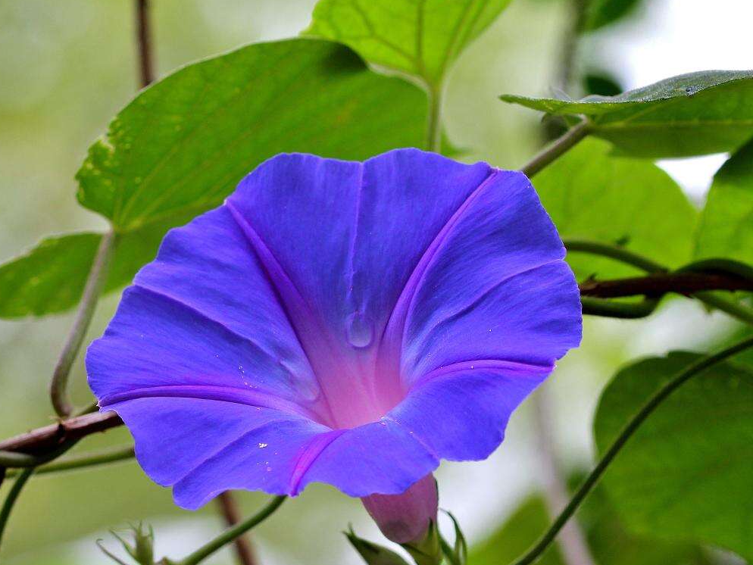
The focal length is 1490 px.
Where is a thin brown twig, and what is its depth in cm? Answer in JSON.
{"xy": [249, 563], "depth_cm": 31.8}
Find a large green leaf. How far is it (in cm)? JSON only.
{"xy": [208, 154], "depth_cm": 24.7}
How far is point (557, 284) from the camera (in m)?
0.195
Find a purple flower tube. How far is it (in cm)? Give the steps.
Location: (339, 331)
Edge pixels: (102, 404), (564, 265)
Apparent span = √((564 - 102)² + (404 - 265)²) = 482 px
Physical span ≈ 6.7 cm
Distance = focal length · physical span / apparent span = 1490 · 6.7 / 482 = 20.7 cm
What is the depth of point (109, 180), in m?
0.247
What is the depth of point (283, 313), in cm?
21.7
